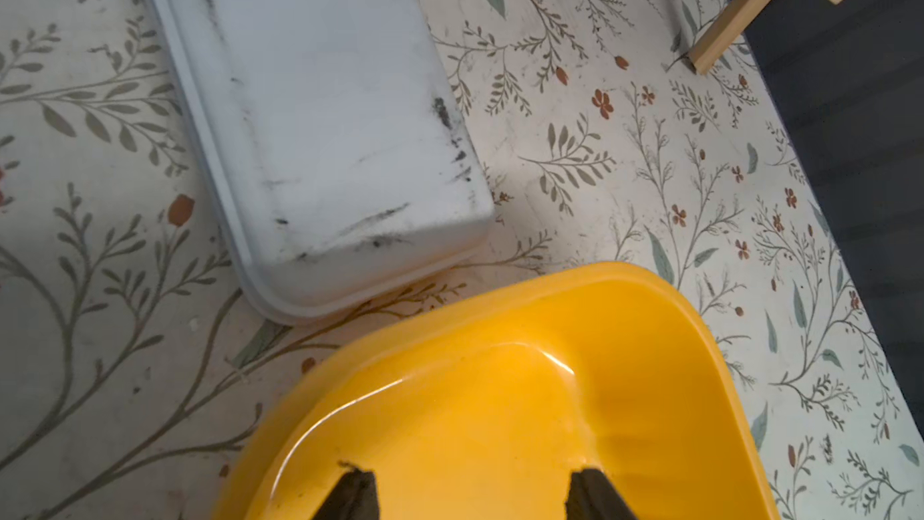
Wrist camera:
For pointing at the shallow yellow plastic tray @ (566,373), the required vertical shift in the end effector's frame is down.
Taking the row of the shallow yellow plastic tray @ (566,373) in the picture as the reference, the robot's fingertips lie below it.
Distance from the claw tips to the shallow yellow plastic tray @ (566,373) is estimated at 108 millimetres.
